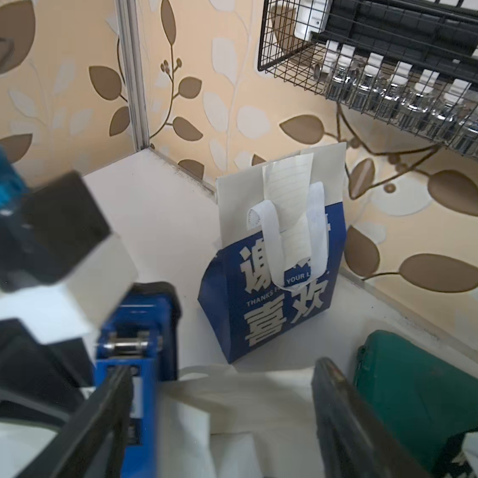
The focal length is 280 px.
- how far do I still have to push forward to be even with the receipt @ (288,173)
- 10.1 in from the fingertips.
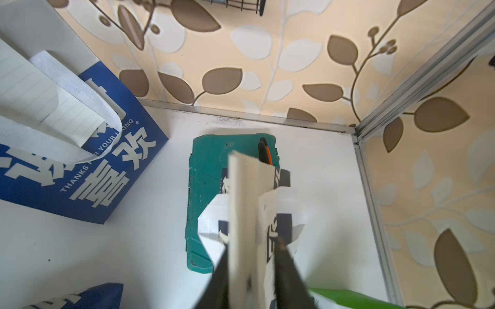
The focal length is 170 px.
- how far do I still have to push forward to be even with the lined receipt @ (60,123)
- 6.2 in from the fingertips.
